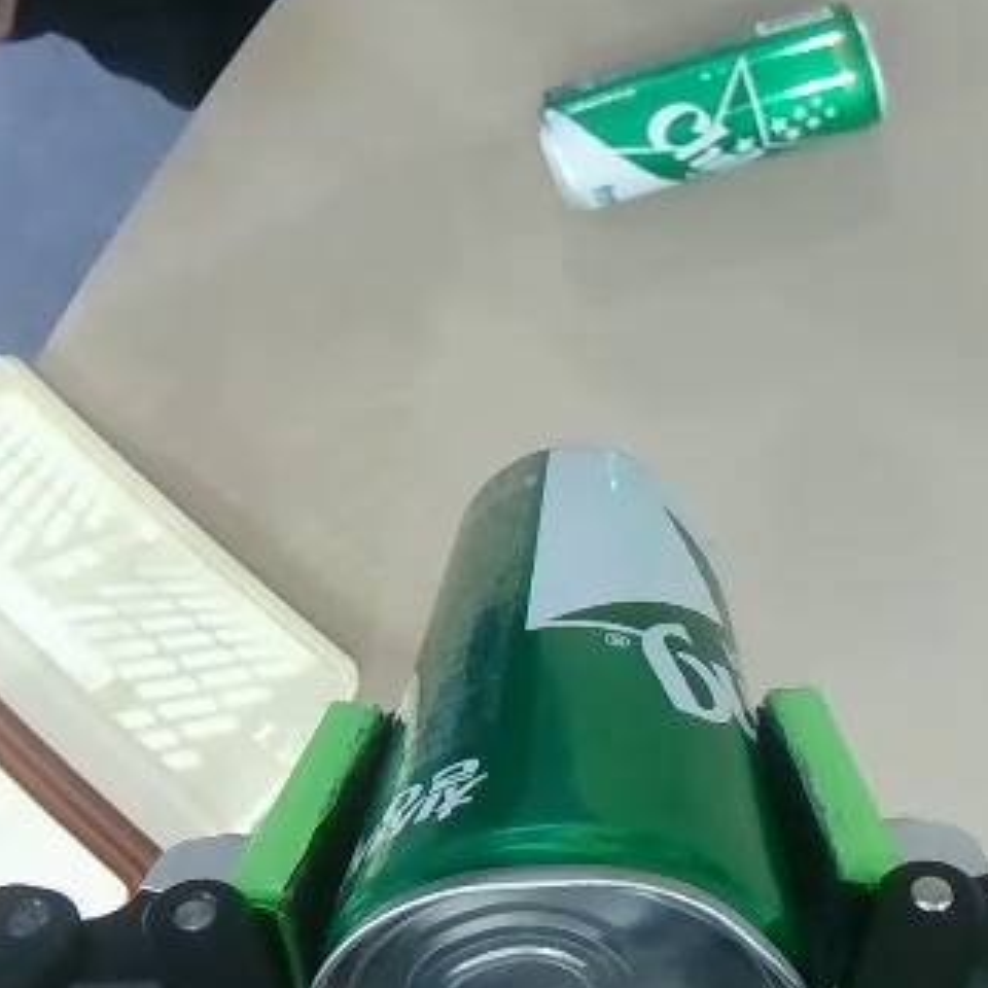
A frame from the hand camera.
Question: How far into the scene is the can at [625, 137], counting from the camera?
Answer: 41.7cm

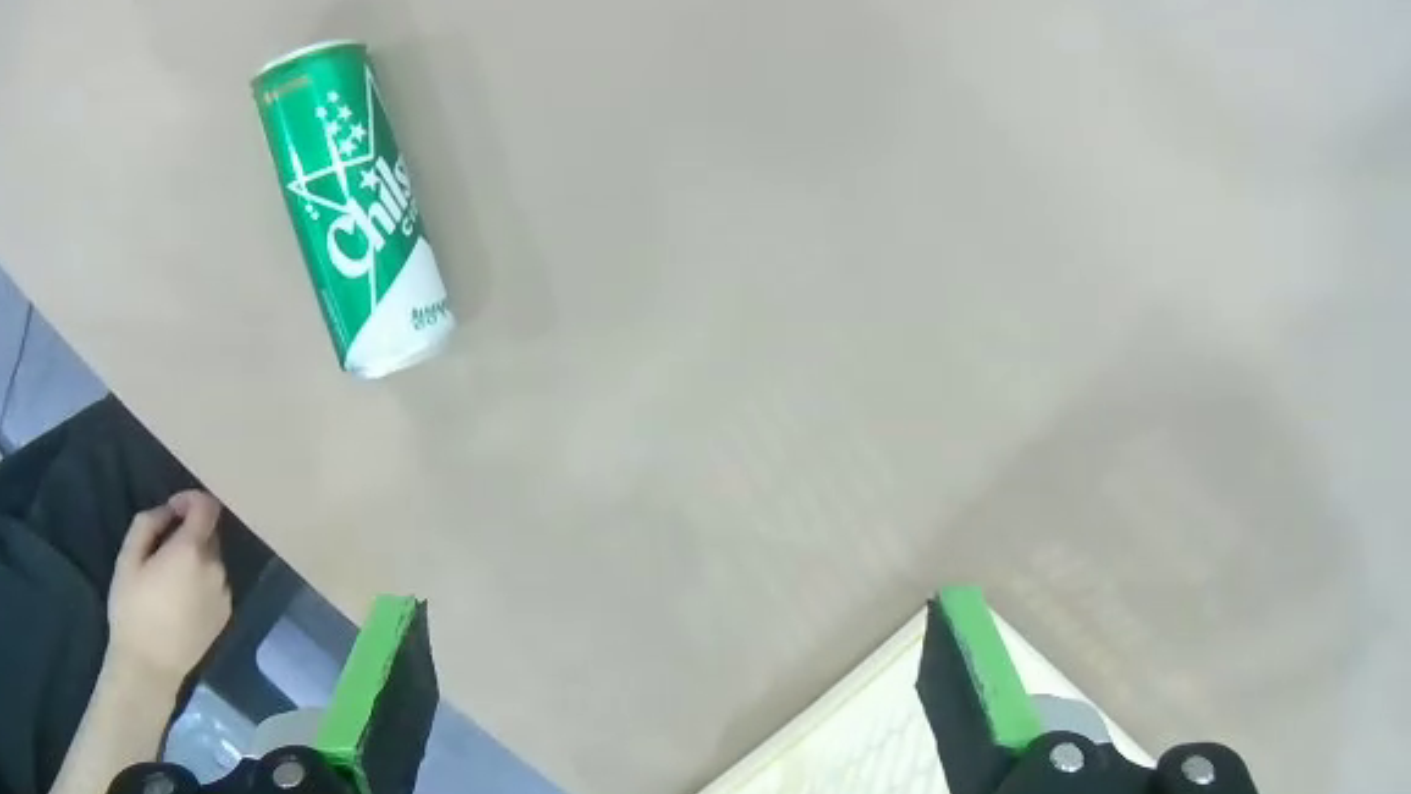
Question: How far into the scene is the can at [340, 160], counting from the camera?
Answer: 32.3cm

